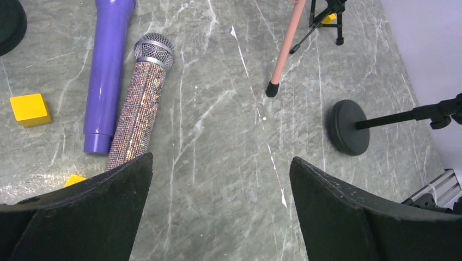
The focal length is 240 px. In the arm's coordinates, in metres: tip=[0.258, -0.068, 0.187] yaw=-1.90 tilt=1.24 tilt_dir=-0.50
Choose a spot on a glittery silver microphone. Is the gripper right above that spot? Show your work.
Glittery silver microphone: at (153, 46)
Where the gripper would land: (161, 182)
Offset right in the picture ~ -0.038 m
Offset up in the picture ~ 0.156 m
Picture right, in the arm's axes = (cos(yaw), sin(yaw)) = (cos(-1.90), sin(-1.90)) = (-0.323, -0.946)
Picture up, in the arm's axes = (-sin(yaw), cos(yaw)) = (0.946, -0.323)
Move = offset right * picture right + offset up * picture up = -0.038 * (-0.323, -0.946) + 0.156 * (0.946, -0.323) = (0.160, -0.014) m
Target = tip + move = (0.258, -0.068) + (0.160, -0.014) = (0.418, -0.082) m
Distance to move = sqrt(0.160**2 + (-0.014)**2) = 0.161 m
Lined up (within 0.02 m)? 0.161 >= 0.02, so no
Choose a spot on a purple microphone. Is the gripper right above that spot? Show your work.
Purple microphone: at (100, 81)
Where the gripper would land: (161, 182)
Offset right in the picture ~ -0.087 m
Offset up in the picture ~ 0.103 m
Picture right, in the arm's axes = (cos(yaw), sin(yaw)) = (cos(-1.90), sin(-1.90)) = (-0.323, -0.946)
Picture up, in the arm's axes = (-sin(yaw), cos(yaw)) = (0.946, -0.323)
Move = offset right * picture right + offset up * picture up = -0.087 * (-0.323, -0.946) + 0.103 * (0.946, -0.323) = (0.126, 0.049) m
Target = tip + move = (0.258, -0.068) + (0.126, 0.049) = (0.384, -0.019) m
Distance to move = sqrt(0.126**2 + 0.049**2) = 0.135 m
Lined up (within 0.02 m)? 0.135 >= 0.02, so no
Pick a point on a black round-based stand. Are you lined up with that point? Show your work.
Black round-based stand: at (348, 138)
Where the gripper would land: (161, 182)
Offset right in the picture ~ 0.338 m
Offset up in the picture ~ 0.101 m
Picture right, in the arm's axes = (cos(yaw), sin(yaw)) = (cos(-1.90), sin(-1.90)) = (-0.323, -0.946)
Picture up, in the arm's axes = (-sin(yaw), cos(yaw)) = (0.946, -0.323)
Move = offset right * picture right + offset up * picture up = 0.338 * (-0.323, -0.946) + 0.101 * (0.946, -0.323) = (-0.014, -0.352) m
Target = tip + move = (0.258, -0.068) + (-0.014, -0.352) = (0.244, -0.420) m
Distance to move = sqrt((-0.014)**2 + (-0.352)**2) = 0.352 m
Lined up (within 0.02 m)? 0.352 >= 0.02, so no
